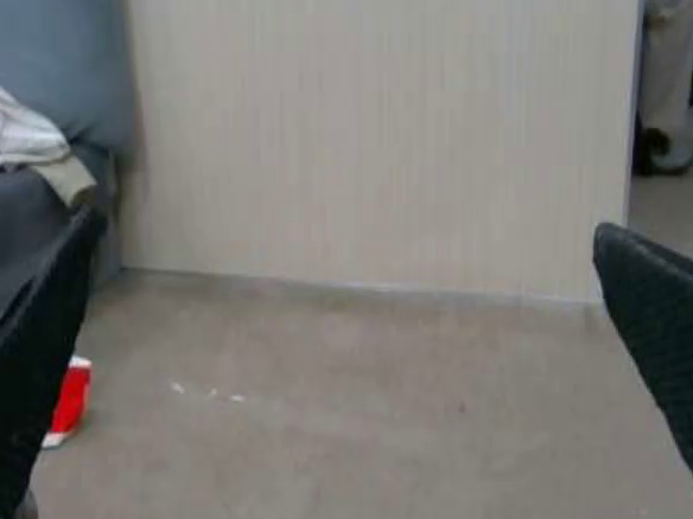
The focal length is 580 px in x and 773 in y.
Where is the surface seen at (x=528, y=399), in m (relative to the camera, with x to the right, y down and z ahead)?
(0.301, 0.175, 0.993)

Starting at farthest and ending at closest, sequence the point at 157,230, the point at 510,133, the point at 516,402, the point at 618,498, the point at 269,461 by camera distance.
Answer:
the point at 157,230, the point at 510,133, the point at 516,402, the point at 269,461, the point at 618,498

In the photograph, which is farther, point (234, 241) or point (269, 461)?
point (234, 241)

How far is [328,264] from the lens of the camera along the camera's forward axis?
138.1 centimetres

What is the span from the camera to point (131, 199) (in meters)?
1.457

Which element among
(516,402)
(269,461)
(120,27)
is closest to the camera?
(269,461)

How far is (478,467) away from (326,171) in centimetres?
64.4

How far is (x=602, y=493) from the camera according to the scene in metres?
0.811

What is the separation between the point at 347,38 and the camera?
124.8 centimetres

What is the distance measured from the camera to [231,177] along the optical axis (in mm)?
1381

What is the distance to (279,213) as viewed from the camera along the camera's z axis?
4.520ft

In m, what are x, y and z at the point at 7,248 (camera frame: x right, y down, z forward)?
(-0.656, -0.017, 1.083)

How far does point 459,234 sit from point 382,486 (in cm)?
57.8

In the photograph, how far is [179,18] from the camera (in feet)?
4.324

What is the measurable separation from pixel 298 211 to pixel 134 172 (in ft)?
1.423

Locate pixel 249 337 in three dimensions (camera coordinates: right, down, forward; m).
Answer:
(-0.201, 0.120, 1.198)

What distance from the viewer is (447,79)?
1.225m

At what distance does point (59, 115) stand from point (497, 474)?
106.8cm

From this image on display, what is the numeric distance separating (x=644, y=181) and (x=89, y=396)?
178.0cm

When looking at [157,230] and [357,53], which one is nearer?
[357,53]

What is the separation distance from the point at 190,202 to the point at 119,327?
0.988ft

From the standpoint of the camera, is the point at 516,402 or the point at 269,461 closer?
the point at 269,461

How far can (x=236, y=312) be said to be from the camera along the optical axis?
1.291m
